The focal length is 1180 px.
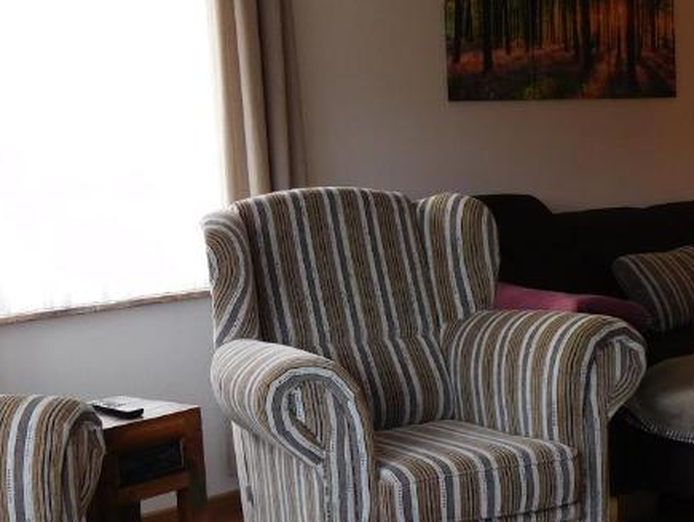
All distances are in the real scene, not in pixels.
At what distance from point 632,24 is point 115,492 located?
11.8ft

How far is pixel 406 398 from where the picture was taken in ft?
9.73

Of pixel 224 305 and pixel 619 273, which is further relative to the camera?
pixel 619 273

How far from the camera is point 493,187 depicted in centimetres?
478

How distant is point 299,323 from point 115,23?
1259mm

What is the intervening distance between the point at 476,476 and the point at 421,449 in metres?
0.15

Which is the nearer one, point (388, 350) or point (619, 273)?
point (388, 350)

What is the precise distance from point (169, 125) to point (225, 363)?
128cm

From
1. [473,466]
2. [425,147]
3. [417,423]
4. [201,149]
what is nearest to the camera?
[473,466]

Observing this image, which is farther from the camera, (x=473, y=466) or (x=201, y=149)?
(x=201, y=149)

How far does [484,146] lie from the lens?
15.5 feet

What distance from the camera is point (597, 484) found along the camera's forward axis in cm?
270

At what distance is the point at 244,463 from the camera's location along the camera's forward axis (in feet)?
9.32

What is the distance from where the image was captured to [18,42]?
11.1 feet

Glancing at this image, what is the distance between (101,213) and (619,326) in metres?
1.63

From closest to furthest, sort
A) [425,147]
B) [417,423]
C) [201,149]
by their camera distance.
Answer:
[417,423] → [201,149] → [425,147]

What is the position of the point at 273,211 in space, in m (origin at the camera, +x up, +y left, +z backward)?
(0.12, 0.19, -2.98)

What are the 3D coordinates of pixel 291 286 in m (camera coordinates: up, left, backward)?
(-0.06, 0.14, -2.95)

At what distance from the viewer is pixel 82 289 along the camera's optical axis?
3.54 m

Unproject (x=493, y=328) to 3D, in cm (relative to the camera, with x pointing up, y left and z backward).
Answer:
(-17, -36, -293)

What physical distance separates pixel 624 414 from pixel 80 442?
180cm

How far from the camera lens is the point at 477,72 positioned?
15.4 feet

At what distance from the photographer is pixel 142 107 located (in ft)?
12.1
